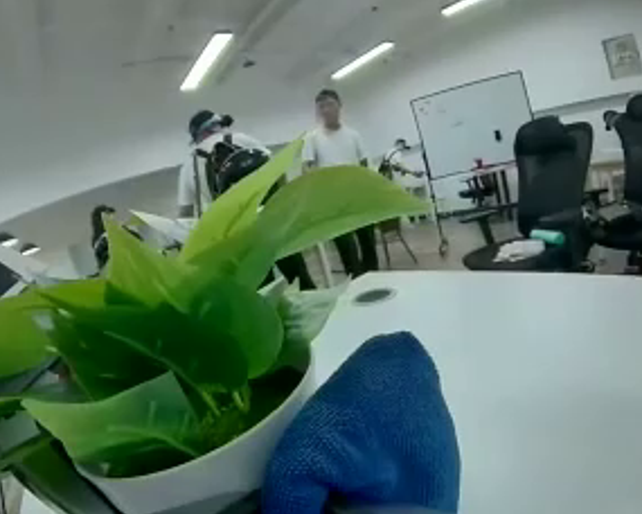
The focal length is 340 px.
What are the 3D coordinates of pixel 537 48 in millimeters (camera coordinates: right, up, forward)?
(2984, 3006, 4102)

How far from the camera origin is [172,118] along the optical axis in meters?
4.620

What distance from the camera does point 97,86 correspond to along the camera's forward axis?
3.899 m

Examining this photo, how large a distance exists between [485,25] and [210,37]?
3905mm

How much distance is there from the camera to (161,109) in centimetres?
450.0

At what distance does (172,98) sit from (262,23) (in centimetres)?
163.5

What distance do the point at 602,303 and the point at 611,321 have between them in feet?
0.125

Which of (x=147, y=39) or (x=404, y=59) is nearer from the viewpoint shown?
(x=147, y=39)

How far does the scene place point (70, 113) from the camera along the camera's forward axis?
3780 millimetres

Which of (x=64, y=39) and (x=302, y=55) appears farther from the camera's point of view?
(x=302, y=55)

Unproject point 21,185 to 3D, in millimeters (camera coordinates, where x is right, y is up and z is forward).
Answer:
(-3800, 1066, 3536)

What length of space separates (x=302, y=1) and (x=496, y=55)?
9.241 feet

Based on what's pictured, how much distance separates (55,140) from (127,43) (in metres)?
1.534

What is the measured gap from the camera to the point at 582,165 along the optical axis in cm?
139.4

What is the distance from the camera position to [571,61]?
389.1 cm

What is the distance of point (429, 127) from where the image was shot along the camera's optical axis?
362.0cm

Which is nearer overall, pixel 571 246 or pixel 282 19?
pixel 571 246

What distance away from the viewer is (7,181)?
11.223ft

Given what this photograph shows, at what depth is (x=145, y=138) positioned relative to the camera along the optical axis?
14.569 ft

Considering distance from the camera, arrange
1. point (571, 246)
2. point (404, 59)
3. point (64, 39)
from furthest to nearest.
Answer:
point (404, 59) > point (64, 39) > point (571, 246)

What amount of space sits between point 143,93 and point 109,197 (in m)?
1.519

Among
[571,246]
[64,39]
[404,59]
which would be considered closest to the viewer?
[571,246]

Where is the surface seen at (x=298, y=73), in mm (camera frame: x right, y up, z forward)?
(-360, 3144, 5608)
